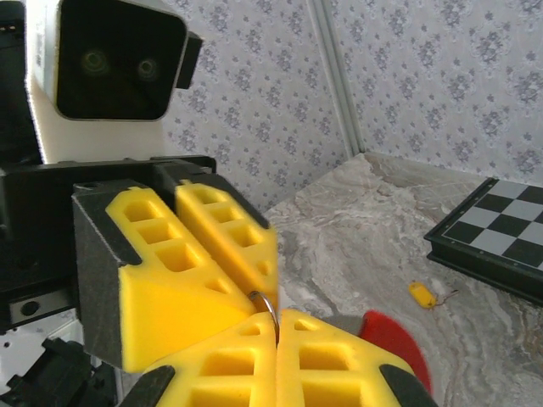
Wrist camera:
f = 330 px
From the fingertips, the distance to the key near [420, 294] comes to 42.4 cm.
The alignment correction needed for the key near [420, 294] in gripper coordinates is 20.4 cm to the right and 23.5 cm down.
